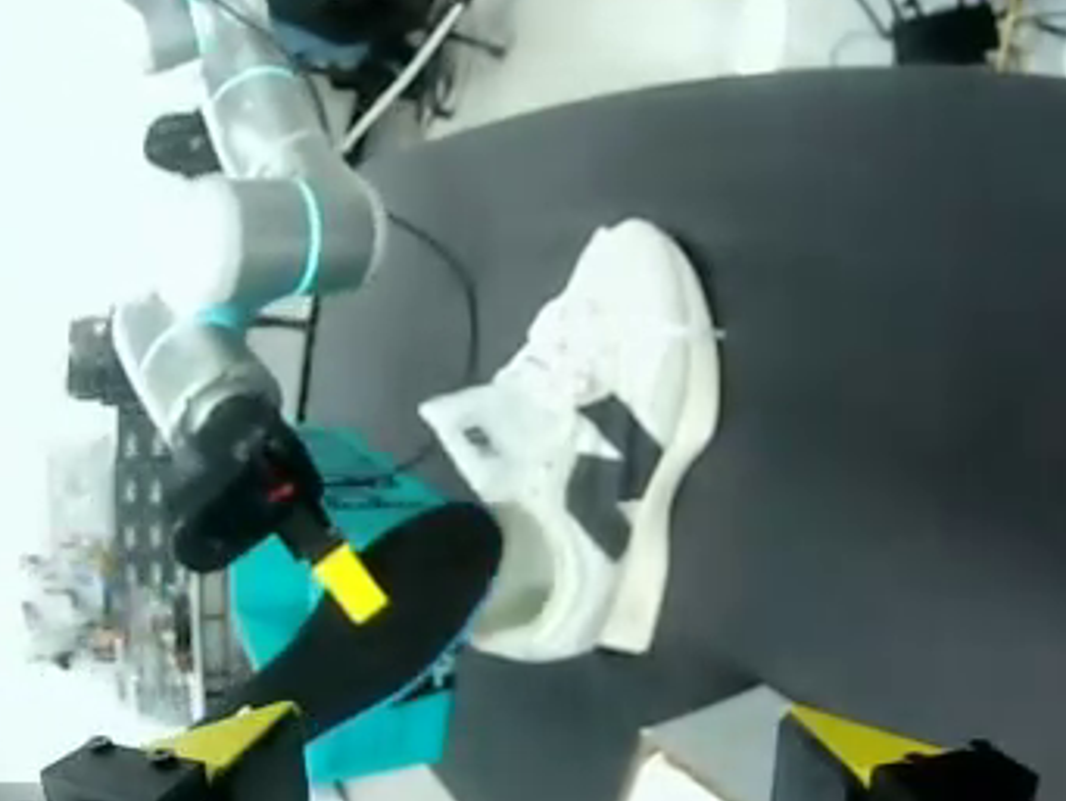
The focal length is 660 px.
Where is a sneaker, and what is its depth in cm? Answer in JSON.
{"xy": [587, 437], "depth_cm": 37.8}
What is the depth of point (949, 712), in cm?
26.5
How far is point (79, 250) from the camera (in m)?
2.400
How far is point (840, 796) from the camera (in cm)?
8.0
